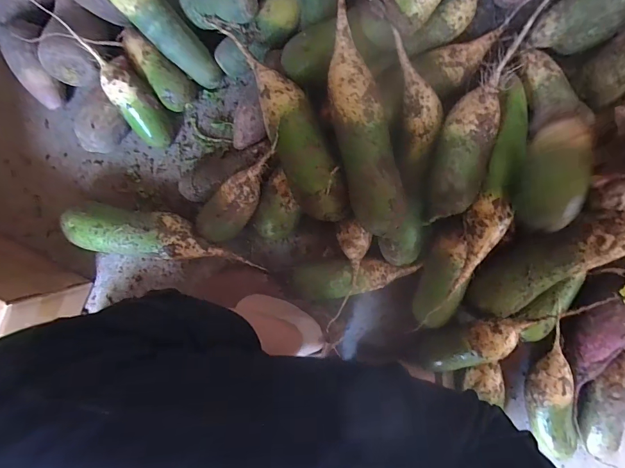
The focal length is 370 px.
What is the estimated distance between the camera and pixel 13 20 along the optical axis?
0.625 m

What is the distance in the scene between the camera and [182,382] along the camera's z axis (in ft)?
0.982

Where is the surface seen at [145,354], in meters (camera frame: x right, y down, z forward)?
(-0.116, 0.085, 0.276)

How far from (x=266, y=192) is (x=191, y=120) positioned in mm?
197

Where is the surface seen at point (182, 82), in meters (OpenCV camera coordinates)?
(-0.193, -0.229, 0.591)

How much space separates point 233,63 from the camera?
581mm

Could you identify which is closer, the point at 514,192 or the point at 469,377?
the point at 514,192

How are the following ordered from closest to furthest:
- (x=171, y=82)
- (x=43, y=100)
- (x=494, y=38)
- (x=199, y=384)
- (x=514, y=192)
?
(x=199, y=384) → (x=514, y=192) → (x=494, y=38) → (x=171, y=82) → (x=43, y=100)

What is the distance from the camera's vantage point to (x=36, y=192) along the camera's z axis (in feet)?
2.208

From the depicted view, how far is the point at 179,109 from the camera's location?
60.8cm

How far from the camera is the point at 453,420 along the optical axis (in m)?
0.306

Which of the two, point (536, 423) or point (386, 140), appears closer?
point (386, 140)

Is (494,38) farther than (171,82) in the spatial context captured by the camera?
No

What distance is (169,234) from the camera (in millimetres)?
583

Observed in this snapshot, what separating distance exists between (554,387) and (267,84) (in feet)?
1.890

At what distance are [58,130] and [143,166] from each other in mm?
162

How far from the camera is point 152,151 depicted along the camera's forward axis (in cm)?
65.3

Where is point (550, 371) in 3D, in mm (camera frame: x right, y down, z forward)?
(343, 197, 499)

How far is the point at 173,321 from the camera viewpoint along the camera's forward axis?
30.1 cm

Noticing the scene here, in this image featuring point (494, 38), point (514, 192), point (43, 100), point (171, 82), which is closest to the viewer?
point (514, 192)

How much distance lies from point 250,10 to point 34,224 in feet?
1.666

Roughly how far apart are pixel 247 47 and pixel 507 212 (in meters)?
0.427

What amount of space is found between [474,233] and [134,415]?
399 millimetres
